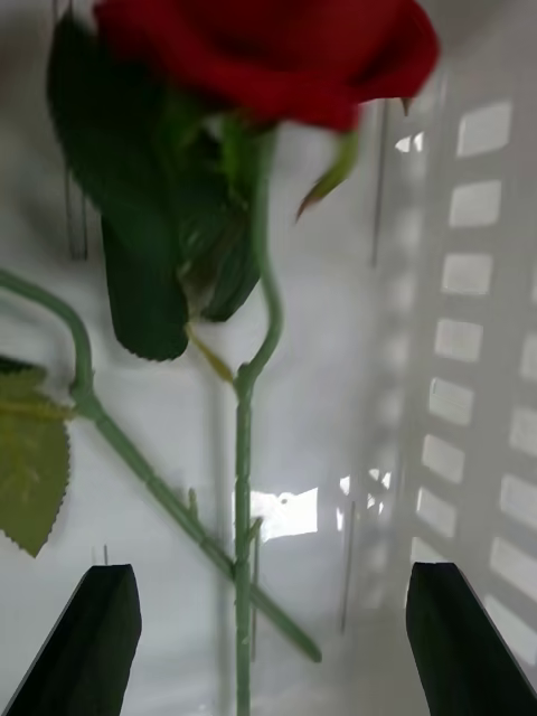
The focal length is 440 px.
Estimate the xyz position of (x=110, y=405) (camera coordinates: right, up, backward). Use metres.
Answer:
(-0.051, -0.016, -0.148)

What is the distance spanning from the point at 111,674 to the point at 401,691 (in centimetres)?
16.7

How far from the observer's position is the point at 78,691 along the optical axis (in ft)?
0.248

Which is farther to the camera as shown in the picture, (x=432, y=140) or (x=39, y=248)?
(x=432, y=140)

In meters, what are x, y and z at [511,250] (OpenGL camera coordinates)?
(0.083, 0.037, -0.146)

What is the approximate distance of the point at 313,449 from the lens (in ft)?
0.590

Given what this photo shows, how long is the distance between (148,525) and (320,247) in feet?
0.404

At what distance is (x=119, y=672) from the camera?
0.096 m

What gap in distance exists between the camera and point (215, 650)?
187mm

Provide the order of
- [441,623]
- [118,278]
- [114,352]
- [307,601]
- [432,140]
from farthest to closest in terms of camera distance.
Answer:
[307,601]
[432,140]
[114,352]
[118,278]
[441,623]

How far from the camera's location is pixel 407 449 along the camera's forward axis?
0.192m

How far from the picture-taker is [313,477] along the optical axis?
0.603ft

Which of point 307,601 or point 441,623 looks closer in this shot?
point 441,623

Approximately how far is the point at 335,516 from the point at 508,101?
0.169 metres

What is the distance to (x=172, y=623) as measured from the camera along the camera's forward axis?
7.05 inches

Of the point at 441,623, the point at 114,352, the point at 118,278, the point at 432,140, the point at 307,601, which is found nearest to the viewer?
the point at 441,623

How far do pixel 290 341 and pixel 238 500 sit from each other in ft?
0.214

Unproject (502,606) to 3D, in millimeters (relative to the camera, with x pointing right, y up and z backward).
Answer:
(90, -93, -163)

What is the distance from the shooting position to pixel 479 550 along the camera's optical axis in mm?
171

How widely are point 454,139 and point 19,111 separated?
14.6cm

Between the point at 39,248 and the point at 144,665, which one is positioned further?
the point at 144,665

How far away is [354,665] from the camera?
20.7 centimetres

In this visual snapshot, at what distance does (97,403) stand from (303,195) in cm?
10.4
